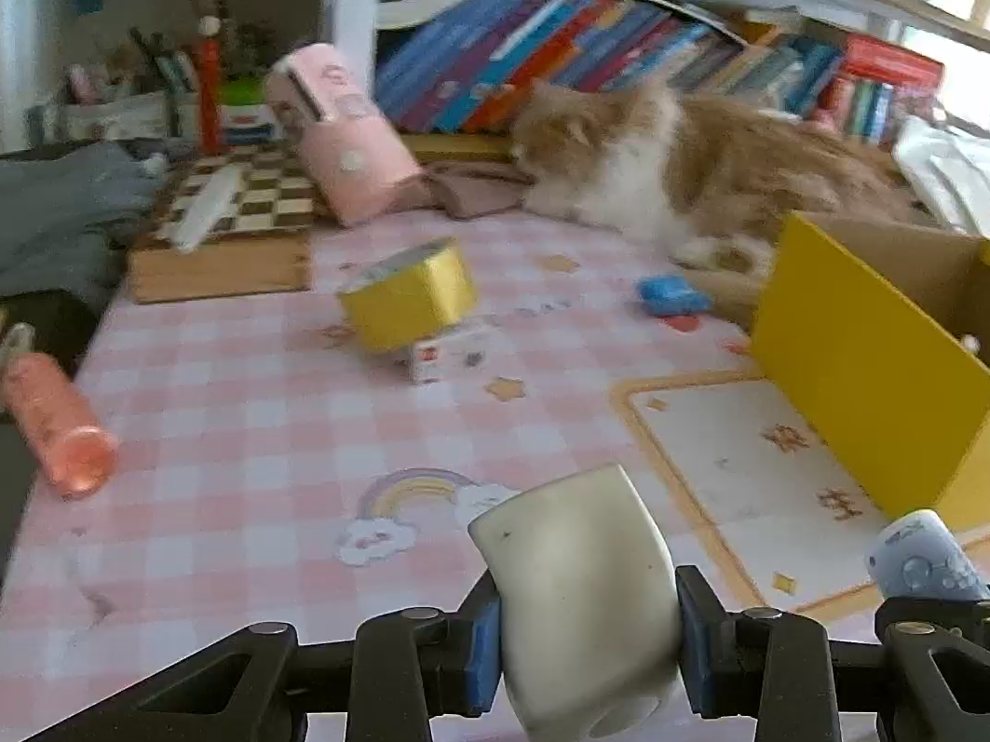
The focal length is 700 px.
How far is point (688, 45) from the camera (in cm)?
78.2
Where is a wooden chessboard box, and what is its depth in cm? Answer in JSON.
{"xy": [255, 249], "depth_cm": 46.5}
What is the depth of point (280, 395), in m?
0.40
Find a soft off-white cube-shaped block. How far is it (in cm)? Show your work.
Pixel: (576, 555)
Opposite edges: (554, 481), (615, 732)
Size in pixels = √((615 − 554)² + (732 − 481)²) = 258 px
Actual size ≈ 5.1 cm
Depth = focal length × actual size ÷ size in pixels = 700 × 5.1 ÷ 258 = 13.8 cm
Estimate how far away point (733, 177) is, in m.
0.64
